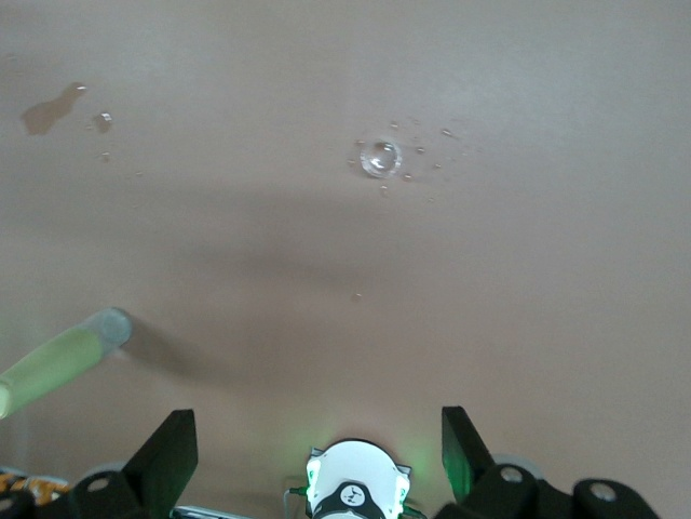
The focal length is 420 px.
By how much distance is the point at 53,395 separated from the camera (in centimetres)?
83.9

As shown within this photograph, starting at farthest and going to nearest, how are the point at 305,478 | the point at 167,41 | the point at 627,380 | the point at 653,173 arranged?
the point at 305,478
the point at 627,380
the point at 167,41
the point at 653,173

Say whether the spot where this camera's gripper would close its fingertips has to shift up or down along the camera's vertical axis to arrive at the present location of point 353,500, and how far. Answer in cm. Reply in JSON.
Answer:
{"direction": "down", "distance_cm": 31.5}

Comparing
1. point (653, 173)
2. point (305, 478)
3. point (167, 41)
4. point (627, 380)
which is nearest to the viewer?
point (653, 173)

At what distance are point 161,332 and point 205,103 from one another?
0.410 meters

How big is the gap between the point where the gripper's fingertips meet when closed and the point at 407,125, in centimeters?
51.2

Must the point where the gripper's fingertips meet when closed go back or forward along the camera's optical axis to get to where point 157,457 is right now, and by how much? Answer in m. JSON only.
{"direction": "back", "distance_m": 0.047}

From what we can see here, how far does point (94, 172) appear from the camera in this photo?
0.688m

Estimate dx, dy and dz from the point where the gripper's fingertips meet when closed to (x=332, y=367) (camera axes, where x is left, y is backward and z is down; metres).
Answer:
(0.017, -0.563, 0.124)

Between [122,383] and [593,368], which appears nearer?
[593,368]

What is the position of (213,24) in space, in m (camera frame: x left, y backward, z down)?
(0.194, -0.596, -0.340)

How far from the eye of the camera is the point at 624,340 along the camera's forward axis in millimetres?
640

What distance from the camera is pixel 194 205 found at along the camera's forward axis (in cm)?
67.9

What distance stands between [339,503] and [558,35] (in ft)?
2.416

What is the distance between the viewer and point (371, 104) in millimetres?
596

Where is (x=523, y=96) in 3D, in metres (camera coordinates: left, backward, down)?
(-0.239, -0.567, -0.225)

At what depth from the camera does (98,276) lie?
0.745m

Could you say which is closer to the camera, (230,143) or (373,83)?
(373,83)

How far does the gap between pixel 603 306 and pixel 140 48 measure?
799 millimetres

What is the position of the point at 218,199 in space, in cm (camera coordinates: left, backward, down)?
(20.7, -67.0, -9.9)

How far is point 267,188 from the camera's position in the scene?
0.654 metres

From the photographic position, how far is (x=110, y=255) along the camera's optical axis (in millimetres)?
729

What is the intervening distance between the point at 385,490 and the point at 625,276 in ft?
1.683

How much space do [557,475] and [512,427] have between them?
124 millimetres

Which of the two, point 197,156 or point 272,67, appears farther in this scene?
point 197,156

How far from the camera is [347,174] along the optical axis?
630 mm

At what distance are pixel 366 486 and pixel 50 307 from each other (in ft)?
2.172
